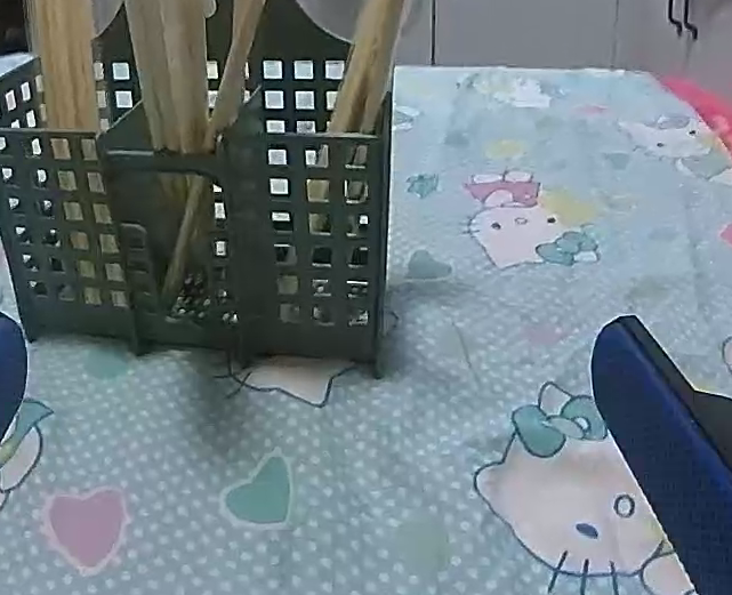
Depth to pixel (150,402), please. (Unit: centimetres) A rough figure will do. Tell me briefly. The range from the camera to pixel (150,402) is 28 centimetres.
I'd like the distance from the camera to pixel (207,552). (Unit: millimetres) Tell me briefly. The range from the camera to pixel (207,552) is 220 millimetres.
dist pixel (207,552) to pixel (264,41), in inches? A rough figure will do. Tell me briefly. The 3D distance between pixel (207,552) and pixel (264,41) comes to 9 inches.
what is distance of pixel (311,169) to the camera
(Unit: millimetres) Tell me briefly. Seen from the camera, pixel (311,169) lies at a depth of 255 millimetres.
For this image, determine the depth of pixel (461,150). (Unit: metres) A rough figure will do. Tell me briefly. From the viewpoint of this photo, pixel (461,150) is 0.49 metres away.
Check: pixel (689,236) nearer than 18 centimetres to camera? No.
